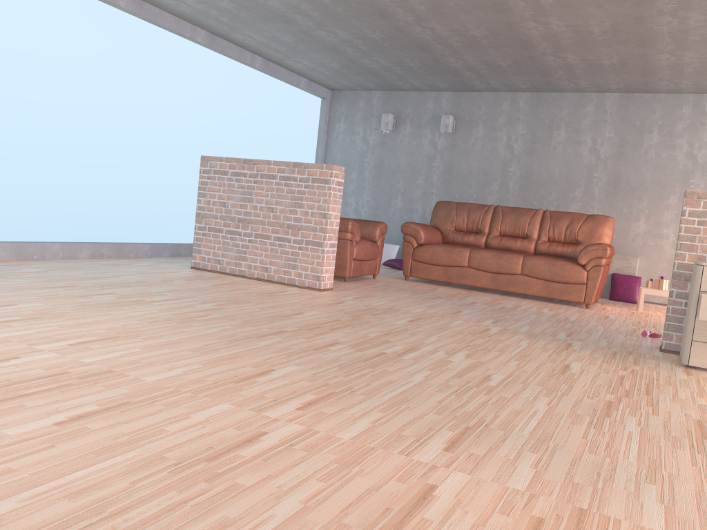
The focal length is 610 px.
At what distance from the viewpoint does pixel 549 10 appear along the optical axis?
194 inches

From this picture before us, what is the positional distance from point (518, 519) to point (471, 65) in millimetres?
6215

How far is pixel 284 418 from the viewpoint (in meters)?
1.95

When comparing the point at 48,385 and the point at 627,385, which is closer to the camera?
the point at 48,385

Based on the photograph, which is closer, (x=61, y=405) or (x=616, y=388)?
(x=61, y=405)

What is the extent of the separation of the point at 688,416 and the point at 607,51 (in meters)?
4.39

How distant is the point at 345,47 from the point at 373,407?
5367 millimetres

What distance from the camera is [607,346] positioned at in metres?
3.98

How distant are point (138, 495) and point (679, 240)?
3.69 m

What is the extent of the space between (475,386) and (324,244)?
270 cm

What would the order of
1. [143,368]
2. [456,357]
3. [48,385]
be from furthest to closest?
1. [456,357]
2. [143,368]
3. [48,385]

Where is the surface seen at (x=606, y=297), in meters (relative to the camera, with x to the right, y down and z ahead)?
(3.04, 0.39, 7.36)

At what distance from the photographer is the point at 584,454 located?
192 centimetres

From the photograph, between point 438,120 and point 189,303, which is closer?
point 189,303

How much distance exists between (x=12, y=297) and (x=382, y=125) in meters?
6.07

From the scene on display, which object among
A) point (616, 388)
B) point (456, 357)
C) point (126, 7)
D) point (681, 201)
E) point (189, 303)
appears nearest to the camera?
point (616, 388)

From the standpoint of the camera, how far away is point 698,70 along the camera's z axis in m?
6.13

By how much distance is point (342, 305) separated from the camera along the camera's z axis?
4.49m

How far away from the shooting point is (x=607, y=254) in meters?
5.88

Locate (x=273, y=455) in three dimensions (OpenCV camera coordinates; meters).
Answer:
(-0.21, 0.51, 1.65)

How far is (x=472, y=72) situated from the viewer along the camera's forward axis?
23.6 ft

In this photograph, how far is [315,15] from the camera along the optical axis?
5713 millimetres

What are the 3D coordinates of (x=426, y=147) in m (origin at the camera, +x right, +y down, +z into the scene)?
(1.01, -1.64, 8.51)
